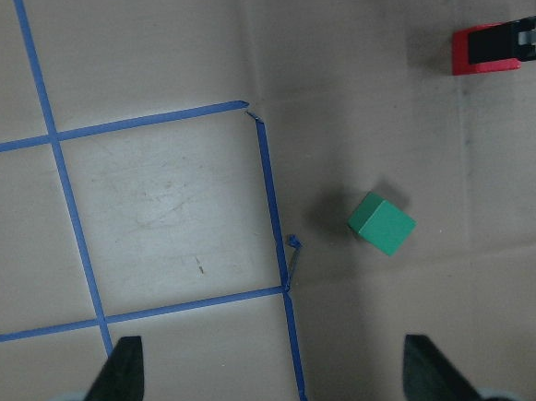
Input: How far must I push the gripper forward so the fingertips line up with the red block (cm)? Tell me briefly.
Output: 34.3 centimetres in the pointing direction.
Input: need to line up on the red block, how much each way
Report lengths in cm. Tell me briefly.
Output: Approximately 23.0 centimetres right and 16.0 centimetres up.
